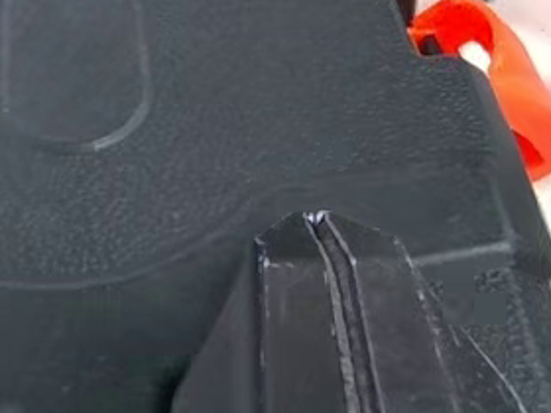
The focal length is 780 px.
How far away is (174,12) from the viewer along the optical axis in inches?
4.88

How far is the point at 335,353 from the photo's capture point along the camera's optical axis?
6.7 cm

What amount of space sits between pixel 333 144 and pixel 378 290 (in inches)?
1.54

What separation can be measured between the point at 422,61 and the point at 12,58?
0.206 feet

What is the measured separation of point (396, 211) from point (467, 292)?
0.046 ft

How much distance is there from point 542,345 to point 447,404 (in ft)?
0.134

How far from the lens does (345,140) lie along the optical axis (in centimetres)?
11.1

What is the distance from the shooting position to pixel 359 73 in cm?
11.8

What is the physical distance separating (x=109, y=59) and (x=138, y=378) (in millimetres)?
53

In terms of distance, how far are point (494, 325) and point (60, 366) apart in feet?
0.174

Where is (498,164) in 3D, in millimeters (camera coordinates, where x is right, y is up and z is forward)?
(32, 6, 111)

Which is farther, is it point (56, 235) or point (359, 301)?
point (56, 235)

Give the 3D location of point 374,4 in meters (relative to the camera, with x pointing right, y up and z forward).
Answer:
(0.016, 0.033, 0.126)

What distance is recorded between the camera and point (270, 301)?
7.4 cm

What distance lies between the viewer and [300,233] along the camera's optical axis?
0.301ft

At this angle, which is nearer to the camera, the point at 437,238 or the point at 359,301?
the point at 359,301

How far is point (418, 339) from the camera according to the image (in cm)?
6.8

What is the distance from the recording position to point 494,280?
101 millimetres

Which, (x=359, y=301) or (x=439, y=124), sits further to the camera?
(x=439, y=124)

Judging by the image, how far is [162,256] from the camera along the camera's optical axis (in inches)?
3.92

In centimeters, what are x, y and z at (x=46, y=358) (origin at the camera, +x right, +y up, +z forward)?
(-2.7, -1.8, 9.0)
